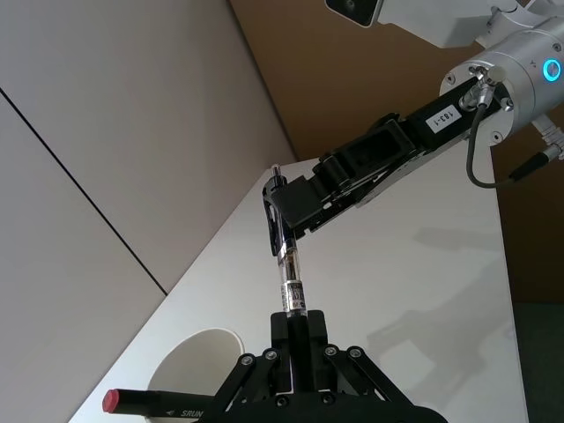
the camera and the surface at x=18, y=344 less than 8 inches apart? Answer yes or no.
no
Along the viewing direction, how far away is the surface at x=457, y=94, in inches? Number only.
7.9
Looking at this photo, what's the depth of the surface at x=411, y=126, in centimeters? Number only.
19.6
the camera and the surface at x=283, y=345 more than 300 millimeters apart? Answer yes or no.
no
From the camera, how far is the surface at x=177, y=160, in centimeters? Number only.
65.3
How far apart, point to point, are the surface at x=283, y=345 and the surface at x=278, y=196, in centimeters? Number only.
6.5
